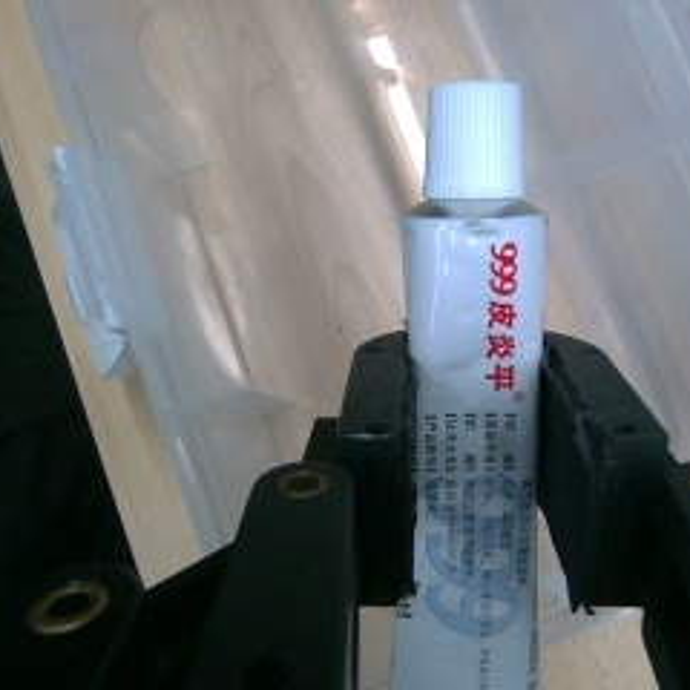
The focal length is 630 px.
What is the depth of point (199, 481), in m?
0.195
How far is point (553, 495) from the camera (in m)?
0.090
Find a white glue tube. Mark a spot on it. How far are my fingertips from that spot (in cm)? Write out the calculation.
Where the fingertips would meet: at (471, 381), depth ≈ 11.2 cm
White glue tube: at (475, 231), depth ≈ 8.7 cm
Forward = object depth - fingertip depth = 8.7 - 11.2 = -2.5 cm
Right of the fingertips ≈ -0.1 cm
Down from the fingertips ≈ -2.2 cm
Total distance = sqrt(forward^2 + right^2 + down^2) = sqrt((-2.5)^2 + (-0.1)^2 + (-2.2)^2) = 3.3 cm
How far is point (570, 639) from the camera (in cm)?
27.0
